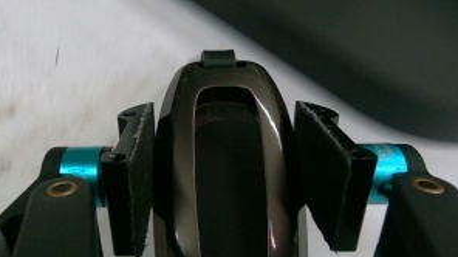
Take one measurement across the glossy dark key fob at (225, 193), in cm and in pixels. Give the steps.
Real size ≈ 4.1 cm
Edge pixels: (155, 196), (297, 190)
Apparent size = √((297 - 155)² + (196 - 190)²) = 142 px
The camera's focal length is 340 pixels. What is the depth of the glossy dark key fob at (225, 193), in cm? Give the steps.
Distance = focal length · real size / apparent size = 340 · 4.1 / 142 = 9.8 cm
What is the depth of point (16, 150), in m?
0.157
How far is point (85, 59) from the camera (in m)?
0.184
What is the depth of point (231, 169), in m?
0.097
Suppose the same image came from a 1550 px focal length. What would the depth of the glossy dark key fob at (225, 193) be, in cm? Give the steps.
Distance = focal length · real size / apparent size = 1550 · 4.1 / 142 = 44.8 cm
